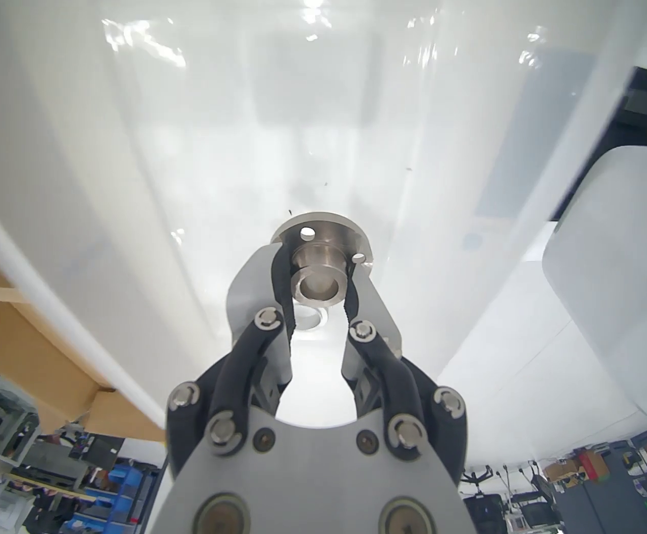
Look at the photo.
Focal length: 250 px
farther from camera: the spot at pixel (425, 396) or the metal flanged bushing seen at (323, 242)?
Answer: the metal flanged bushing seen at (323, 242)
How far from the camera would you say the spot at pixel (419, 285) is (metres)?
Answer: about 0.221 metres
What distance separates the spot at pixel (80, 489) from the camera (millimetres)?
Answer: about 2447 millimetres
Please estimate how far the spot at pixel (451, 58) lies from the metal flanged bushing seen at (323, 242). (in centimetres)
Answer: about 11.5 centimetres
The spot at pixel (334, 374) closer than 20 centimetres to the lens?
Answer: no
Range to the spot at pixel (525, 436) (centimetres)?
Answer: about 272.2 centimetres
